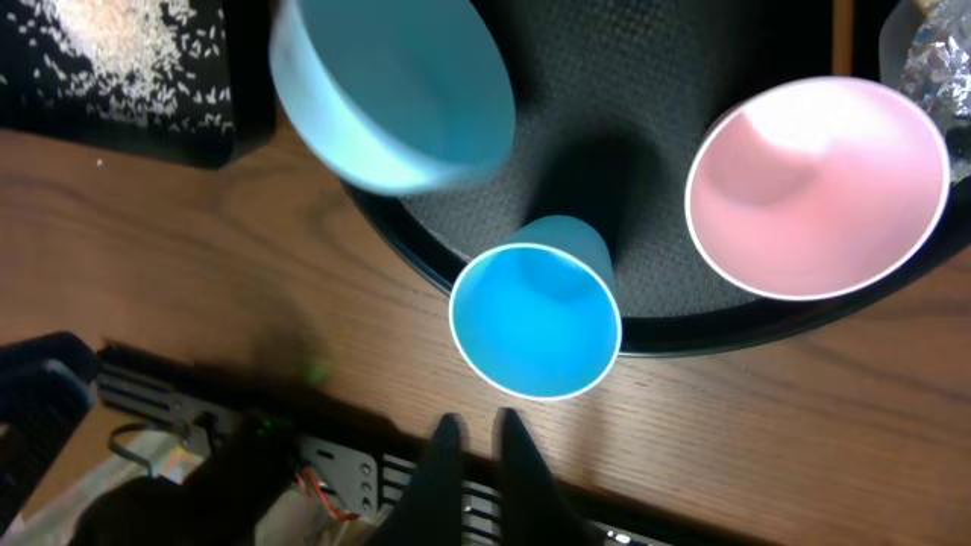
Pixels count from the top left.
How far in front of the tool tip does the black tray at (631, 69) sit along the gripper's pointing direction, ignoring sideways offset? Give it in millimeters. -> 191 mm
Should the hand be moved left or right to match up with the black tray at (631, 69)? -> right
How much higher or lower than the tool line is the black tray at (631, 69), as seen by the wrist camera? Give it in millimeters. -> up: 61 mm
